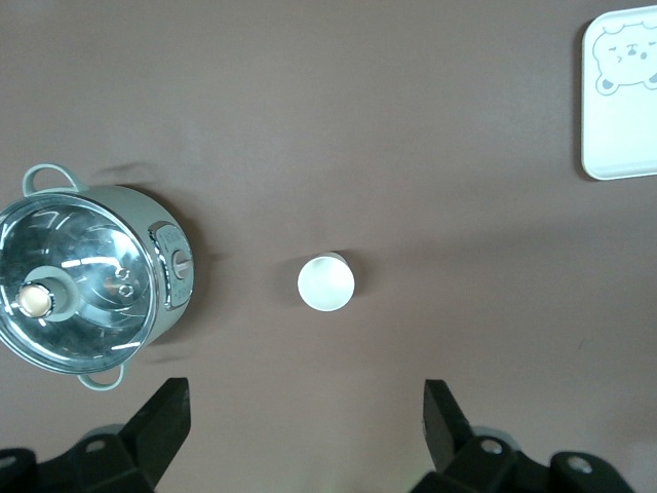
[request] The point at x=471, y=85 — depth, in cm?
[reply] In this image, the depth of the point at x=471, y=85 is roughly 56.2 cm.
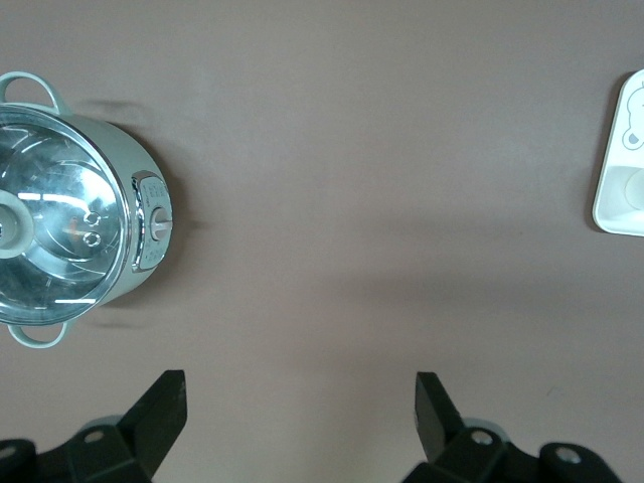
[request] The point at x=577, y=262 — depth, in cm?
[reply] In this image, the depth of the point at x=577, y=262 is roughly 56.8 cm.
